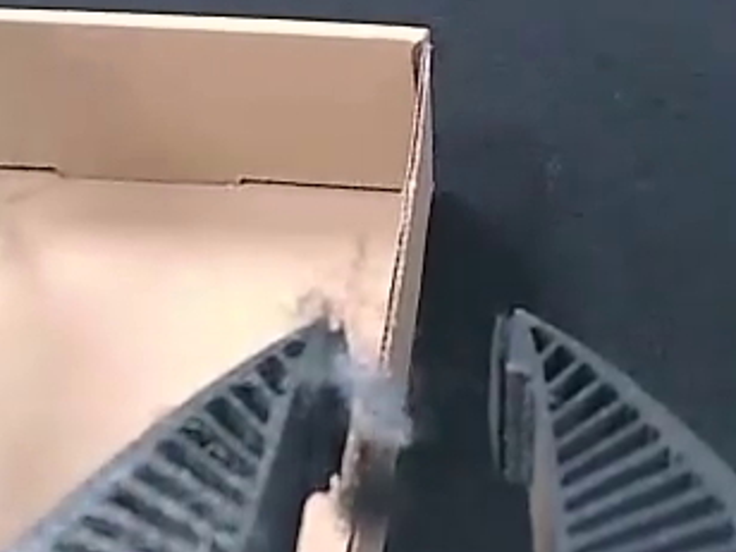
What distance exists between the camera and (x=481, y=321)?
248mm

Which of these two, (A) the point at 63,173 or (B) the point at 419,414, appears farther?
(A) the point at 63,173

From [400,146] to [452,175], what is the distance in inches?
0.64

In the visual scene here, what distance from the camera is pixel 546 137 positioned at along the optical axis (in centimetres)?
28.0

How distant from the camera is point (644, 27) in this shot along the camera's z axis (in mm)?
300

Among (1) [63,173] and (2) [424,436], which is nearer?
(2) [424,436]

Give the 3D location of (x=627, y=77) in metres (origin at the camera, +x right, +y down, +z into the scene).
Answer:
(0.071, -0.054, 0.289)

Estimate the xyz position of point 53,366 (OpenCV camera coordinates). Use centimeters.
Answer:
(-7.3, 2.1, 26.1)

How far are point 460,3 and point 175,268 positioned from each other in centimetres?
11.6

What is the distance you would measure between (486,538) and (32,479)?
9.9cm

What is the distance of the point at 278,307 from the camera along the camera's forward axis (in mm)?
266

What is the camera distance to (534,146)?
0.279 m

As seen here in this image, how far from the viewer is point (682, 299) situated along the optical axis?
0.246 metres

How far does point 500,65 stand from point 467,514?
131 millimetres

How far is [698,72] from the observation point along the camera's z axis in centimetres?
28.7

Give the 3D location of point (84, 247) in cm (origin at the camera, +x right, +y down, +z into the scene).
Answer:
(-7.2, -0.8, 28.2)

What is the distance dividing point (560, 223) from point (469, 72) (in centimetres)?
5.9

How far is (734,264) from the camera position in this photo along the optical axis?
0.250 metres

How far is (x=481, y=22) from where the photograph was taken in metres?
0.309

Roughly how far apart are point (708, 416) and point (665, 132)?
0.082 metres
